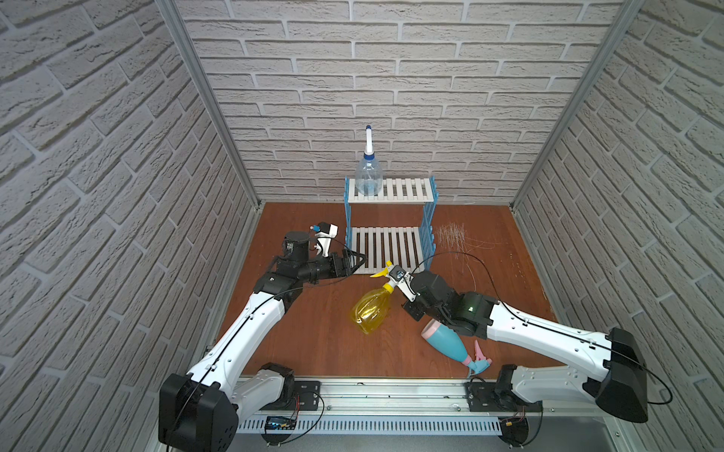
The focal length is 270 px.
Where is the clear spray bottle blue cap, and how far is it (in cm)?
(368, 176), 88.8 cm
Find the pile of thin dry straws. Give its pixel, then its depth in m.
(454, 234), 1.123 m
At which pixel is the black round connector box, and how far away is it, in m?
(514, 431), 0.717 m
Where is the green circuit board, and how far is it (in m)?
(272, 423), 0.735 m
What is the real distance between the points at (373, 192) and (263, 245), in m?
0.512
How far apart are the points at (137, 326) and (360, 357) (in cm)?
56.9
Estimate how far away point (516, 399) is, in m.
0.644
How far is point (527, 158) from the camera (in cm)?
109.0
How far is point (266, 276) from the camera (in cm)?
57.8
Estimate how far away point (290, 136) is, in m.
1.019
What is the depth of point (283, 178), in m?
1.172
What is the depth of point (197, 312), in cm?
86.7
